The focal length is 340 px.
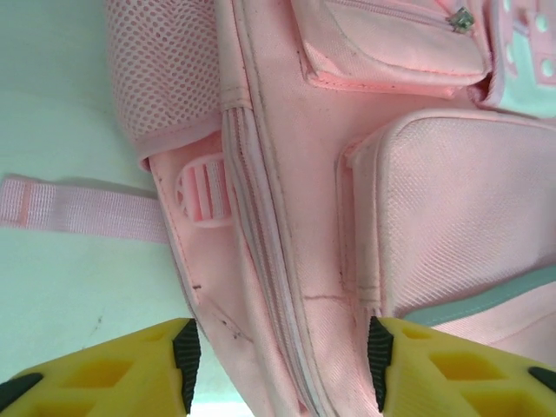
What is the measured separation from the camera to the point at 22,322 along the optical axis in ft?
0.571

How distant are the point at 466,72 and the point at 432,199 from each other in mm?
79

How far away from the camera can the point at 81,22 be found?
19.0 centimetres

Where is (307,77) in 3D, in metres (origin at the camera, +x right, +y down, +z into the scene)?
(0.011, -0.051, 0.134)

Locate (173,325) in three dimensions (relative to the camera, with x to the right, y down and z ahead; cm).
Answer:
(-2.6, 2.9, 8.5)

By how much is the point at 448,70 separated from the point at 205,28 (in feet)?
0.383

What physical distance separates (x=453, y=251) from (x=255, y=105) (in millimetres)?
105

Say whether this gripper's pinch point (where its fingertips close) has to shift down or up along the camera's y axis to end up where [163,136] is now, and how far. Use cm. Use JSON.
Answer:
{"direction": "up", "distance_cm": 6.5}

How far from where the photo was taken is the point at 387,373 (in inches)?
3.13

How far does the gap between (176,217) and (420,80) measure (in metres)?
0.129

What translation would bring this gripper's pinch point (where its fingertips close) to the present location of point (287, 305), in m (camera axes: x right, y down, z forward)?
(0.002, 0.000, 0.028)

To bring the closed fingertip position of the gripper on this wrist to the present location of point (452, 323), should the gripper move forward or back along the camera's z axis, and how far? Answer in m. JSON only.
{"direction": "forward", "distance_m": 0.047}

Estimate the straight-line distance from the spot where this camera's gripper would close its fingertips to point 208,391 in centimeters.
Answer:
15.0

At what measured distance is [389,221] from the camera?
12.8 centimetres

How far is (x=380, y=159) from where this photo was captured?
0.128 m

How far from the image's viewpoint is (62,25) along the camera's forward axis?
18.6 centimetres

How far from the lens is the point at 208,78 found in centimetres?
14.2

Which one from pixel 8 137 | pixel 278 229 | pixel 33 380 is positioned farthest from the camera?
pixel 8 137

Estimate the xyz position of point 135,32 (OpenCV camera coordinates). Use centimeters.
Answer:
(-5.9, -7.2, 13.8)

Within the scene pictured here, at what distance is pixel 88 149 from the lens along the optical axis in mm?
189

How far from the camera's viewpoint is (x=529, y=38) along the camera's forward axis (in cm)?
22.1

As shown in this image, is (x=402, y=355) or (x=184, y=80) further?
(x=184, y=80)

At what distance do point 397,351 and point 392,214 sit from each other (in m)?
0.066

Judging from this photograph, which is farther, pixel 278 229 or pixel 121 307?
pixel 121 307

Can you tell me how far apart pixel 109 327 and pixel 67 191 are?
0.079 m

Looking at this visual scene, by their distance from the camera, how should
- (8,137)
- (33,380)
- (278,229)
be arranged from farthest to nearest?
(8,137) > (278,229) > (33,380)

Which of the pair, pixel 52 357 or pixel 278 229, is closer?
pixel 278 229
